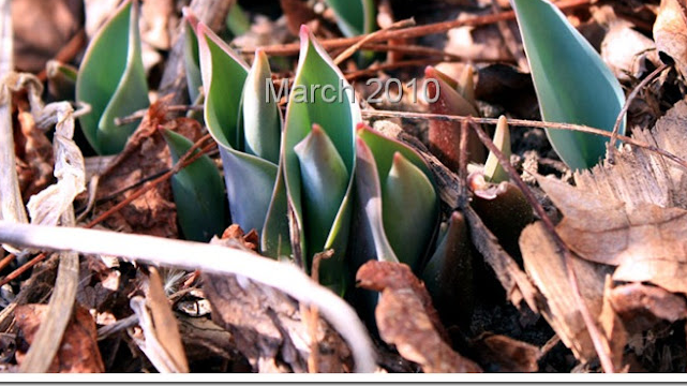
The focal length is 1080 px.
The z-distance from the camera to the point at (x=408, y=302) is 30.1 centimetres.
The camera is separated from the broken bark piece at (x=684, y=140) by 34.3 centimetres.
The broken bark piece at (x=684, y=140) and the curved white twig at (x=178, y=260) are 16.3 centimetres apart.
